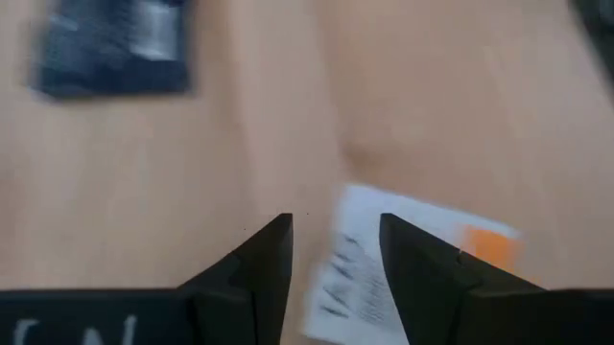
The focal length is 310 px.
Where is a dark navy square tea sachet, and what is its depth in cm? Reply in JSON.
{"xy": [113, 52], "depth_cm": 14.7}
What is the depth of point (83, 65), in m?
0.14
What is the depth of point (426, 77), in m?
0.16
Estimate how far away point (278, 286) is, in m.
0.08
